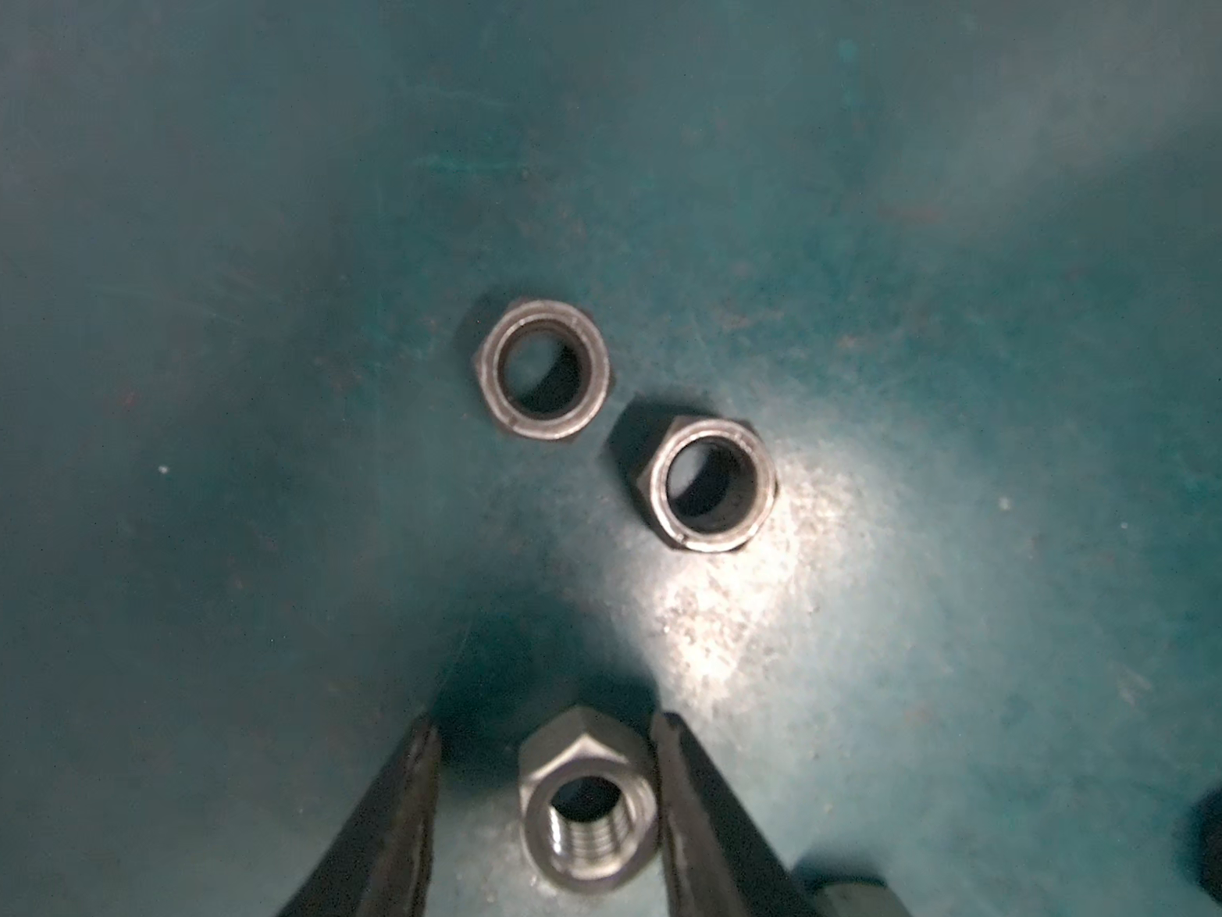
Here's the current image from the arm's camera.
[INFO] grip width for the silver nut at (586, 789) (centimetres): 2
[INFO] the silver nut at (586, 789) depth from viewpoint (centimetres): 10
